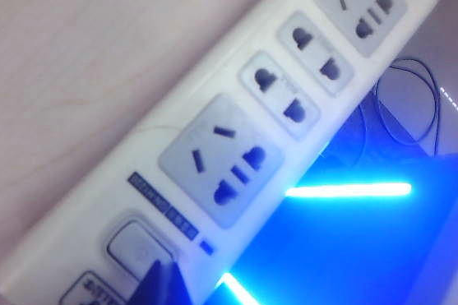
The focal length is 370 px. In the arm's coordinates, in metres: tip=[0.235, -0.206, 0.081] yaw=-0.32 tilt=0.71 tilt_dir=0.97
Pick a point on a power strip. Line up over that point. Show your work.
Power strip: at (196, 179)
Where the gripper would land: (154, 252)
Gap right in the image ≈ 0.014 m
Gap up in the image ≈ 0.022 m
Image right, in the arm's axes = (cos(yaw), sin(yaw)) = (cos(-0.32), sin(-0.32)) = (0.949, -0.315)
Image up, in the arm's axes = (-sin(yaw), cos(yaw)) = (0.315, 0.949)
Move = gap right × image right + gap up × image up = 0.014 × (0.949, -0.315) + 0.022 × (0.315, 0.949) = (0.020, 0.016) m
Goal = tip + move = (0.235, -0.206) + (0.020, 0.016) = (0.255, -0.190) m
Distance to move = √(0.020² + 0.016²) = 0.026 m
Lined up already (within 0.02 m)? 0.026 ≥ 0.02, so no
